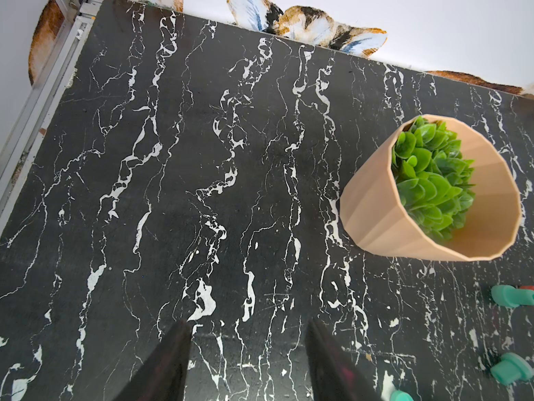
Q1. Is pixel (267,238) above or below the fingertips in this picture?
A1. above

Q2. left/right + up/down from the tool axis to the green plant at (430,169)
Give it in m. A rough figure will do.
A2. 0.16 m to the right; 0.02 m up

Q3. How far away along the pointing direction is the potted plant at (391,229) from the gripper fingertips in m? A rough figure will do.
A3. about 0.12 m

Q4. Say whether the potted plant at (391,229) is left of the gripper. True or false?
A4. false

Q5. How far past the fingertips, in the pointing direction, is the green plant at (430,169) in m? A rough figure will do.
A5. about 0.13 m

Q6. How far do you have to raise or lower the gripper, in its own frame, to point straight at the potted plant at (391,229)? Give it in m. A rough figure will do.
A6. 0.03 m down

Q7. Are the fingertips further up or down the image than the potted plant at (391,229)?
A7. down

